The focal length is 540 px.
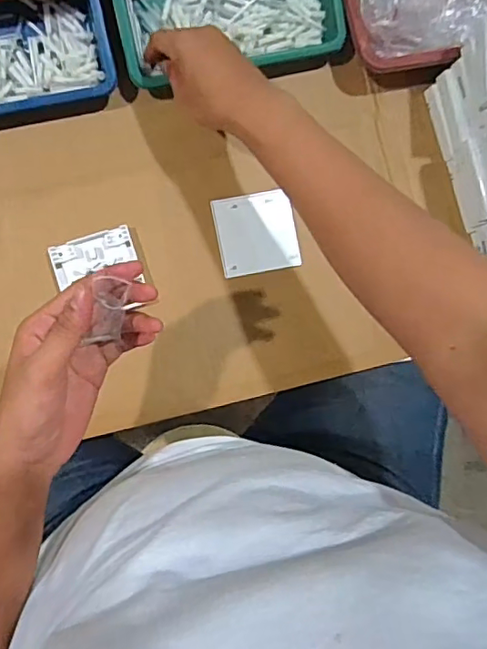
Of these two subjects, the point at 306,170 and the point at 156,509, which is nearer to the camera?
the point at 156,509

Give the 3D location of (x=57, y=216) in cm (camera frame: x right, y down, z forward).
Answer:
(-20.0, -11.7, 55.4)

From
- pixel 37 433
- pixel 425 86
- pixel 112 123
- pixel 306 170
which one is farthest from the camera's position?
pixel 425 86

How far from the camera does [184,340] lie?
0.58 metres

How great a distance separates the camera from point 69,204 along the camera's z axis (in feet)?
1.82

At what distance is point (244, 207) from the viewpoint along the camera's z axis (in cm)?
58.6

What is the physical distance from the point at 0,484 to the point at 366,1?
22.75 inches

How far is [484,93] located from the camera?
0.54m

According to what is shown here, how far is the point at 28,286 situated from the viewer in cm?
55.4

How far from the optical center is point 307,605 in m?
0.26

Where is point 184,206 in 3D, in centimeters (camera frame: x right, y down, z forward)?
(-6.6, -13.0, 57.6)

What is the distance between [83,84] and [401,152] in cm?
36.3

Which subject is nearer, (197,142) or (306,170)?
(306,170)

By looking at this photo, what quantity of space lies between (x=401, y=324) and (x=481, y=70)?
12.09 inches

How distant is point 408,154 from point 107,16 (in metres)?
0.36

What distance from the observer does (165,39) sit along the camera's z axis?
0.48 meters

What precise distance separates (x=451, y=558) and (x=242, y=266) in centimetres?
37.1

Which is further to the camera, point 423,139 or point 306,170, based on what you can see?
point 423,139

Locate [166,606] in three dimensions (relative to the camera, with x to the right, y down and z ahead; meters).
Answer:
(-0.040, 0.140, 0.278)

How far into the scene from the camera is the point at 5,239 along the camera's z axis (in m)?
0.55

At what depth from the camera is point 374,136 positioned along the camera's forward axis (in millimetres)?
616

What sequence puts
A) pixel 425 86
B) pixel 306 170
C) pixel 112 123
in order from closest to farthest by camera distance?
pixel 306 170 < pixel 112 123 < pixel 425 86

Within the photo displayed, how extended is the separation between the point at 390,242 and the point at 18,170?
0.39 meters
